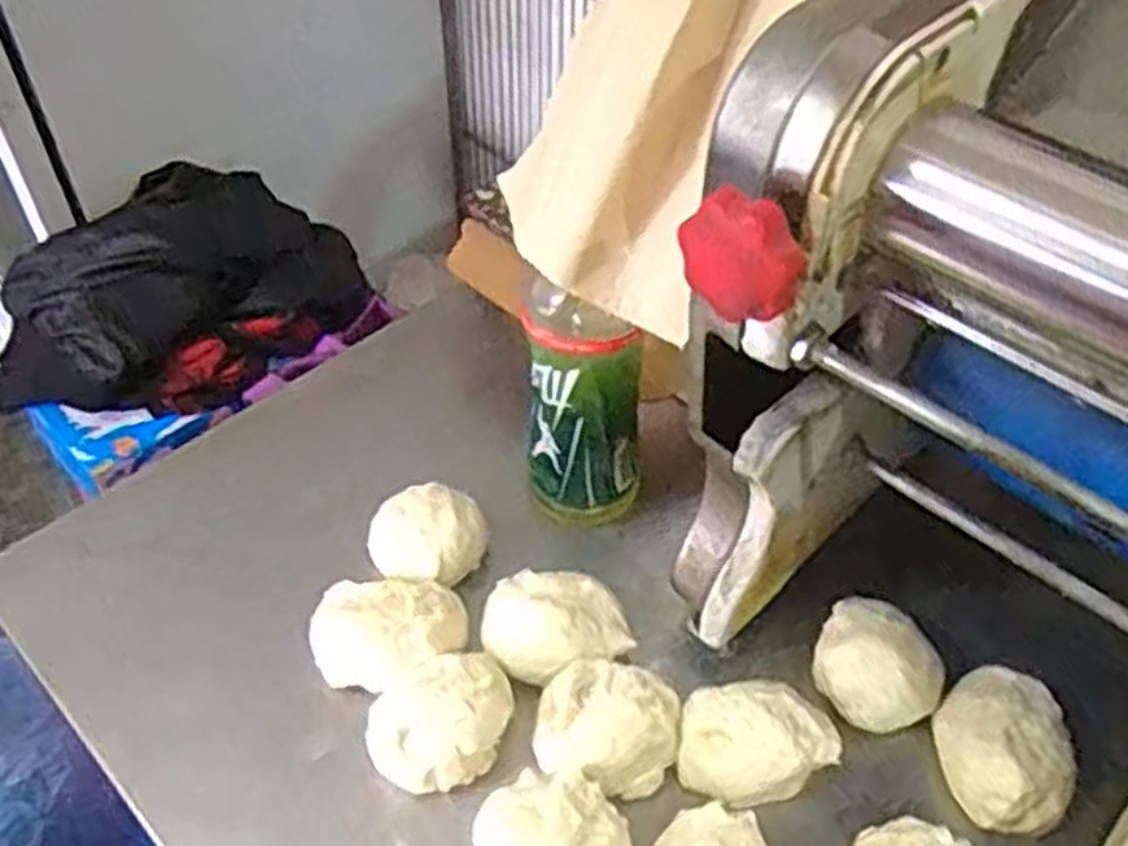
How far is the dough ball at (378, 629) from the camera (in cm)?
58.0
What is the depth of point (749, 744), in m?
0.508
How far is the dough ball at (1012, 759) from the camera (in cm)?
53.5
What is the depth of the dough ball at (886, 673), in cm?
56.2
